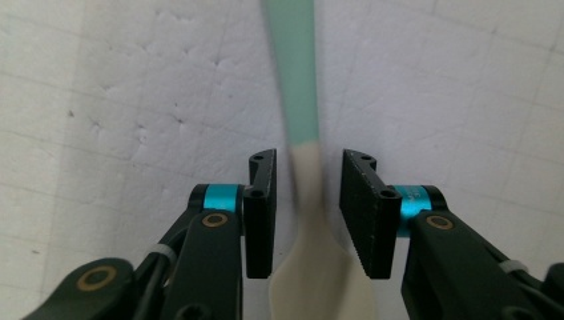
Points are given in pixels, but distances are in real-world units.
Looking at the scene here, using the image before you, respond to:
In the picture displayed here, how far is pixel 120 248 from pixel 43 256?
0.029 metres

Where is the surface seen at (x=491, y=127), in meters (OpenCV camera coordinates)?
(0.081, -0.013, 0.110)

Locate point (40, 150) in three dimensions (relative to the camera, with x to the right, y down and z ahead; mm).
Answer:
(-88, -4, 104)

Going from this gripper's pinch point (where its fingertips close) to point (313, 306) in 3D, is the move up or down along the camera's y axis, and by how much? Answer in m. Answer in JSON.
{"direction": "down", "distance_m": 0.044}

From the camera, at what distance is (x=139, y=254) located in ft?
0.366

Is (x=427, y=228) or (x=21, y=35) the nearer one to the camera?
(x=427, y=228)

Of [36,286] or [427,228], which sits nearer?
[427,228]

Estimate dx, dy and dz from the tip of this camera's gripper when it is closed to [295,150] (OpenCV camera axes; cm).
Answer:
(-0.4, -1.1, -0.6)

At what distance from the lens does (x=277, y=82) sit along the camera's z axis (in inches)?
4.12

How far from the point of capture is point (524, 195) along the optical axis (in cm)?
11.5

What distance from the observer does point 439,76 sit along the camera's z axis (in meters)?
0.107

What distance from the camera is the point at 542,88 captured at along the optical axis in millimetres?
109

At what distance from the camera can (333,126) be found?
10.8 centimetres

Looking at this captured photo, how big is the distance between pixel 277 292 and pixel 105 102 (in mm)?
91

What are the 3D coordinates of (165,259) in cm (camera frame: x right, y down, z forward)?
(-2.6, 2.2, 6.3)

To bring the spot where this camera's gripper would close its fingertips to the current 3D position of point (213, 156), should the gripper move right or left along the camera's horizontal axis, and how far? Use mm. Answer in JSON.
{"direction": "left", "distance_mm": 35}

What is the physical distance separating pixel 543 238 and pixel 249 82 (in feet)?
0.439

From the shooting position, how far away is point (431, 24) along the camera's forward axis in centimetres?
10.4

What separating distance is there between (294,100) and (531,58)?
0.296 feet

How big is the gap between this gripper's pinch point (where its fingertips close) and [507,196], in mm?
81

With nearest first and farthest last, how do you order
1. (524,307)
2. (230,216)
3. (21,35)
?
1. (524,307)
2. (230,216)
3. (21,35)

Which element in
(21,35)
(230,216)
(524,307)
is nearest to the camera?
(524,307)

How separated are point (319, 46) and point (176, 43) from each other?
0.167 ft

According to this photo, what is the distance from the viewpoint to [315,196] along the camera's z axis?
10.8 centimetres

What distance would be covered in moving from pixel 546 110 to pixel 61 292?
6.24 inches

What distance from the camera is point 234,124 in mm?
106
